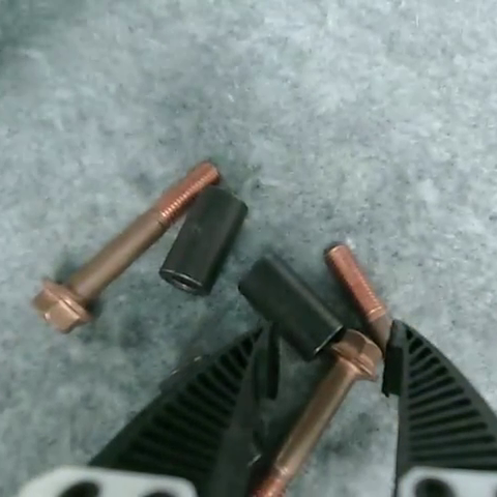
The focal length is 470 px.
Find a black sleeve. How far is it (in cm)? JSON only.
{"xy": [289, 308], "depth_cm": 14.2}
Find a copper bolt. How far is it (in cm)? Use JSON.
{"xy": [319, 409], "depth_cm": 13.8}
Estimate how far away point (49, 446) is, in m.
0.135
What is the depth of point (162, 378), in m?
0.144
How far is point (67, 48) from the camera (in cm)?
18.8
